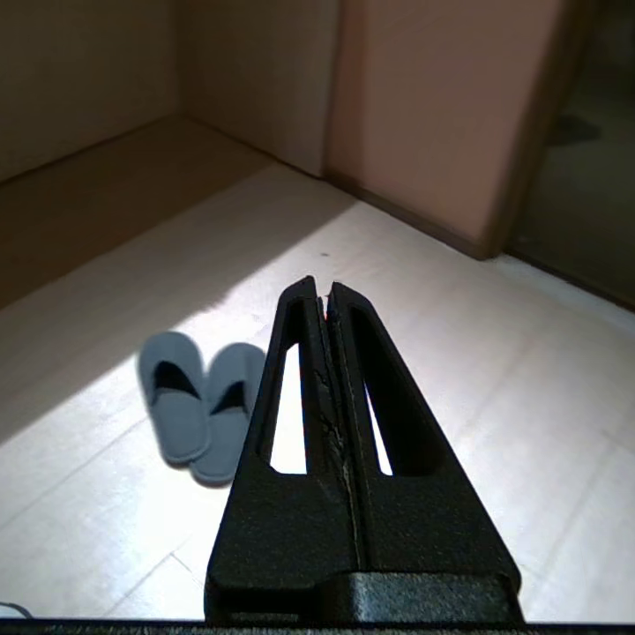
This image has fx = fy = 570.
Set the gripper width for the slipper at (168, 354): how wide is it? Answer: 8.9 centimeters
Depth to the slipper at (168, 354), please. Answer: 101.0 centimeters
